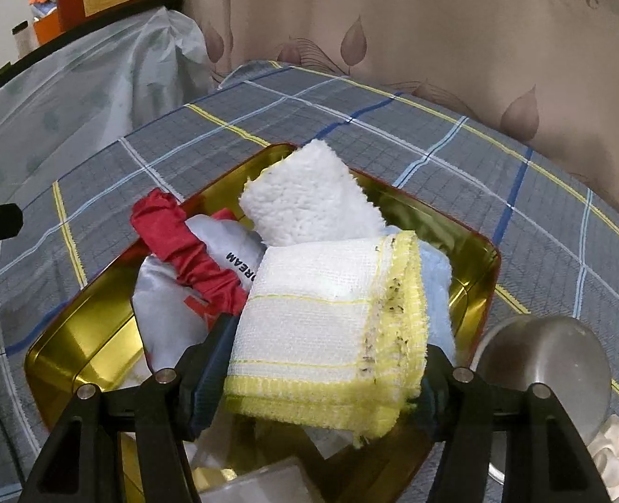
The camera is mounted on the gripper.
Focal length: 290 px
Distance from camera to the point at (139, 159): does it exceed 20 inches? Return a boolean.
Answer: false
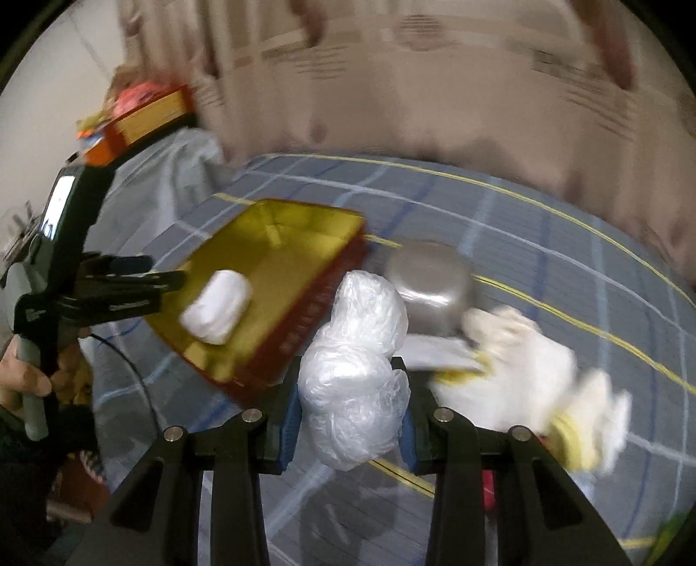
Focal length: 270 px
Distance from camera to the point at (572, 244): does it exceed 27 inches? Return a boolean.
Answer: false
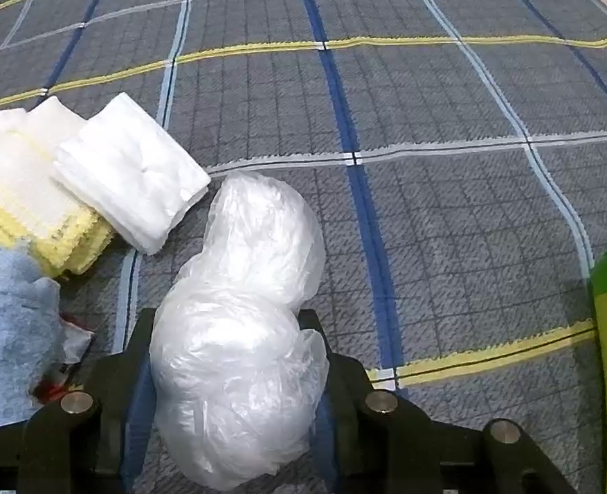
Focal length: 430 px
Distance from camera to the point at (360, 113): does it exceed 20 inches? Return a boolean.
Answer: false
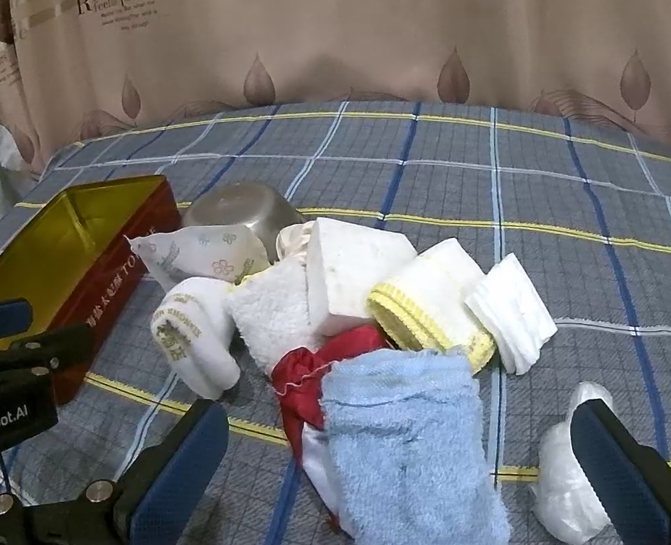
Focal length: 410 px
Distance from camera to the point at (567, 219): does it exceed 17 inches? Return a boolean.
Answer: false
